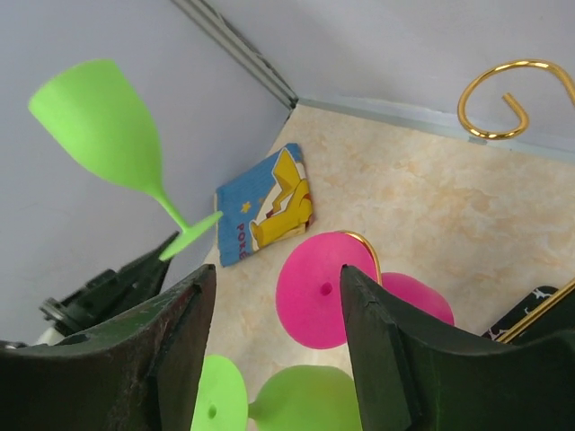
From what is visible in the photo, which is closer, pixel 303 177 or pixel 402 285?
pixel 402 285

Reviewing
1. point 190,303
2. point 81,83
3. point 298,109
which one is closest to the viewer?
point 190,303

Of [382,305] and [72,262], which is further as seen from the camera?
[72,262]

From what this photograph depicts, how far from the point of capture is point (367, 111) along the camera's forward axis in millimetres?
658

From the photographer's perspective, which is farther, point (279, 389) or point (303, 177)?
point (303, 177)

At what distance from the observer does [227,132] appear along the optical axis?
79.4cm

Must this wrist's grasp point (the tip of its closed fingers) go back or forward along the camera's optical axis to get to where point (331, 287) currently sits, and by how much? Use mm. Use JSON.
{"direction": "forward", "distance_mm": 79}

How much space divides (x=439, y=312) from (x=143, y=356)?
27.0 centimetres

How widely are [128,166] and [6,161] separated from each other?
1.392ft

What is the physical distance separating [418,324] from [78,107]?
0.300 m

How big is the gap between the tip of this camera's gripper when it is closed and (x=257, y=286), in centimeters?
53.5

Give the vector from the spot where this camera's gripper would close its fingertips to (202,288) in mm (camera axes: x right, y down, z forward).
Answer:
(-25, 4, -30)

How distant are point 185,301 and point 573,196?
1.566 feet

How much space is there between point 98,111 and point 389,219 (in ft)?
1.367

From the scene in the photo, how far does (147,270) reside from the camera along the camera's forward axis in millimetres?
341

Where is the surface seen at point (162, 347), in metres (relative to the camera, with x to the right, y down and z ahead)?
(-0.029, 0.029, 0.080)

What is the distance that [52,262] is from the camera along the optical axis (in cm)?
67.6

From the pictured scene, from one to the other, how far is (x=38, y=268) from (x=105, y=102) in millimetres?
534

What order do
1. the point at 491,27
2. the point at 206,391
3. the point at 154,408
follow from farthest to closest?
the point at 491,27 → the point at 206,391 → the point at 154,408

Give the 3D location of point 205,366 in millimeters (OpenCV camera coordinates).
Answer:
(-61, 110, 260)

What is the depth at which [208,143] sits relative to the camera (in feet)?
2.549

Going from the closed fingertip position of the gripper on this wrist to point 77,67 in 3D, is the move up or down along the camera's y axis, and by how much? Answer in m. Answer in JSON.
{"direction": "up", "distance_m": 0.139}

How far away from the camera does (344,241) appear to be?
0.229 metres

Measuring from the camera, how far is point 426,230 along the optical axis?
1.648 ft

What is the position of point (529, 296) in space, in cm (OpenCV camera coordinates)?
(27.2, 8.8, 39.1)

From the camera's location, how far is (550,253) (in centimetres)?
40.0

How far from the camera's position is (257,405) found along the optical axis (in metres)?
0.300
